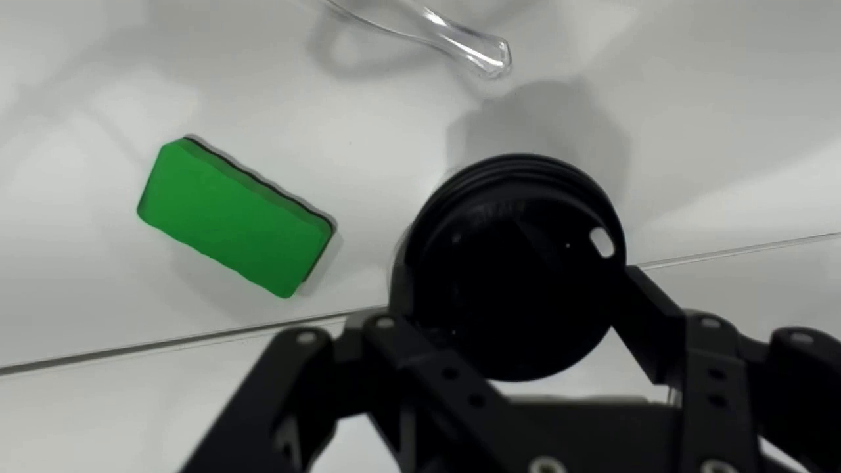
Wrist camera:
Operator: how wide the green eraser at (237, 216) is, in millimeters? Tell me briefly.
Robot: The physical width of the green eraser at (237, 216) comes out to 58 millimeters.
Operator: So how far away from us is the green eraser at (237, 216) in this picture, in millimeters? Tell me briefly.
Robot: Relative to the camera, the green eraser at (237, 216) sits at a depth of 284 millimeters.
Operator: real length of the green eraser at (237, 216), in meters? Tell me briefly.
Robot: The object referred to as the green eraser at (237, 216) is roughly 0.107 meters long.
